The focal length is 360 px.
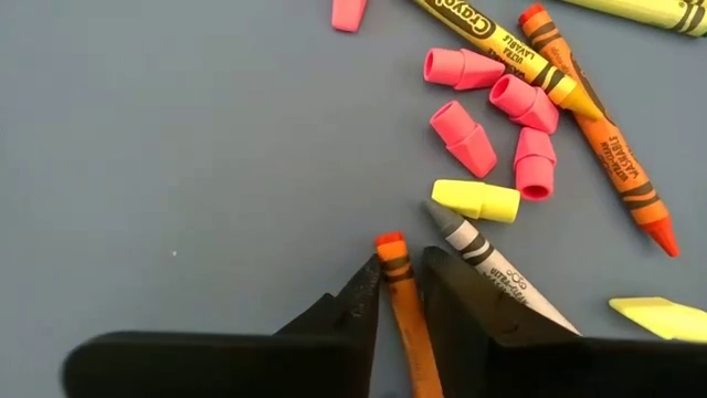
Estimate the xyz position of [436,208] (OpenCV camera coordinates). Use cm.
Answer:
(2.4, 0.2, 10.7)

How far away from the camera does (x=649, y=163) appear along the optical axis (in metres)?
0.117

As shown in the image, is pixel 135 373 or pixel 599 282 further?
pixel 599 282

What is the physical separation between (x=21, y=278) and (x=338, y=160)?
9.6 cm

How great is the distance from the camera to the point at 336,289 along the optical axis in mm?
105

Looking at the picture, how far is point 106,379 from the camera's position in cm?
3.7

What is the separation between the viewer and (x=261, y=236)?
0.106 m

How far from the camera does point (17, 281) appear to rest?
0.100 metres

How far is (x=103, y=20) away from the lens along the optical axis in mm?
113

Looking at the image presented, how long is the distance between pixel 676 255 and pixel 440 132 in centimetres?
8.2

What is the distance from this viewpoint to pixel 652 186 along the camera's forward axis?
11.0 centimetres

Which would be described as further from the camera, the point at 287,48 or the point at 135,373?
the point at 287,48

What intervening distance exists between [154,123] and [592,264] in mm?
143

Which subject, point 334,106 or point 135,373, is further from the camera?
point 334,106

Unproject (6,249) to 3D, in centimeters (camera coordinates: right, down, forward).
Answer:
(-10.0, 1.3, 10.1)

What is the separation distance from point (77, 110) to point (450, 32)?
0.397 ft

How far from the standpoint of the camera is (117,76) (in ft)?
0.363

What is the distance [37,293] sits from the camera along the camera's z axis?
0.100 metres

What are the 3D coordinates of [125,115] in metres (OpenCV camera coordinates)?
(-0.071, -0.027, 0.109)

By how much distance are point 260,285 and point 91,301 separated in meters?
0.047

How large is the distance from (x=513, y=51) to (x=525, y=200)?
0.047m
